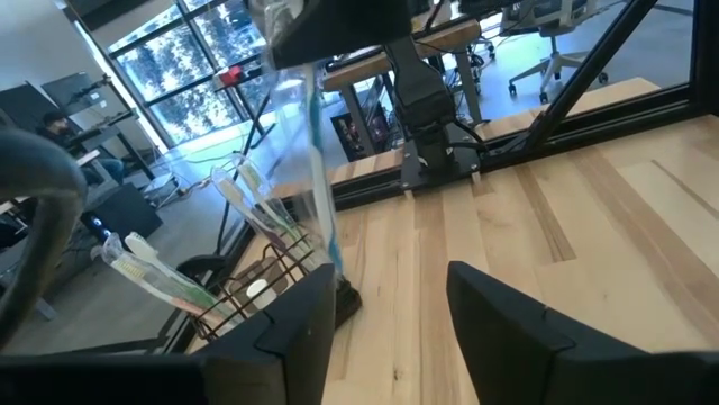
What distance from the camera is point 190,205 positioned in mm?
3607

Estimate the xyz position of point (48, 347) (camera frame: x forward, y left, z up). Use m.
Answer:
(2.450, 2.130, -0.959)

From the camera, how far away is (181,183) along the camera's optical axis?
4062mm

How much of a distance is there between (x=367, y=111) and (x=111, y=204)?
244.7cm

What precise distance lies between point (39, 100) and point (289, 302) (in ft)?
14.53

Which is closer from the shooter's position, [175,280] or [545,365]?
[545,365]

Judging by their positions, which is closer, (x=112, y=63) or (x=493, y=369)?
(x=493, y=369)

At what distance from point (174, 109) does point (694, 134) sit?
16.609ft

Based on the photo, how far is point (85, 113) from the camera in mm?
3570

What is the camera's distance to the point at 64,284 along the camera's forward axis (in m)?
3.33

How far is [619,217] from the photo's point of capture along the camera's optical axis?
39.3 centimetres

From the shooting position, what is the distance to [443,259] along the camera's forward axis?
17.50 inches

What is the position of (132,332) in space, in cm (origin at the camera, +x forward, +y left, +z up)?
(219.2, 139.8, -76.8)

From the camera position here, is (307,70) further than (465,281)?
Yes

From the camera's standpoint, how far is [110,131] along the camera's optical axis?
12.129 feet

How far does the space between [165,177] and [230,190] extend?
4146 millimetres

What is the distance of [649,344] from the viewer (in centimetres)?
27.8
